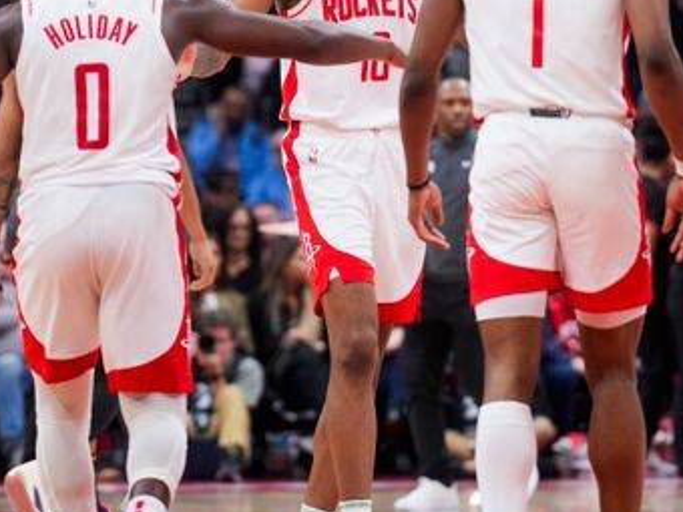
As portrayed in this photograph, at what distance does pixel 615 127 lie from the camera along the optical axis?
39.2 ft

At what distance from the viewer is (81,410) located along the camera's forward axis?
503 inches

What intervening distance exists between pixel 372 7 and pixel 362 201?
0.67m

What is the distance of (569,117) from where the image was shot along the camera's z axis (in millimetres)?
11897

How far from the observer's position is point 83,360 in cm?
1263

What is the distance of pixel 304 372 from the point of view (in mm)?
29201

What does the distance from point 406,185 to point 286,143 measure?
1.45 m

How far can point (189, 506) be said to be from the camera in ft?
76.2

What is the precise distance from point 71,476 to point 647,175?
53.9 ft

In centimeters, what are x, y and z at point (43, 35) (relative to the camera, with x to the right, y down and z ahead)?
(-78, -58, 1257)

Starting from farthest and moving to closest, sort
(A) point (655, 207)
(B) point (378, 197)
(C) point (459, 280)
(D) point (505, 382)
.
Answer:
(A) point (655, 207) > (C) point (459, 280) > (B) point (378, 197) > (D) point (505, 382)

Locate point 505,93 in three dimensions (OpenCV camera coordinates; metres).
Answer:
(0.41, -0.40, 11.98)

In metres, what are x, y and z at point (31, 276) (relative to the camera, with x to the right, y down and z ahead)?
(-0.80, 0.05, 12.46)

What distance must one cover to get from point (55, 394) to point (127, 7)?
1040 mm

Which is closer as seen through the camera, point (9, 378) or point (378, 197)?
point (378, 197)

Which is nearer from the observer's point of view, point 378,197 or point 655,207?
point 378,197

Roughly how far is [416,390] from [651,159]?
16.8ft

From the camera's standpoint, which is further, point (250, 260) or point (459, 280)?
point (250, 260)

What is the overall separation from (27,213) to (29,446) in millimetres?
7542

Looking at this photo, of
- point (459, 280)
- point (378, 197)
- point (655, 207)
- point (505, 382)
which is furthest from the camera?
point (655, 207)

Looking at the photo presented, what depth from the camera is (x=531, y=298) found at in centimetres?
1194

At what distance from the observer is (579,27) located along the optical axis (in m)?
11.9

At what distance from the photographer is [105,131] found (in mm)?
12435
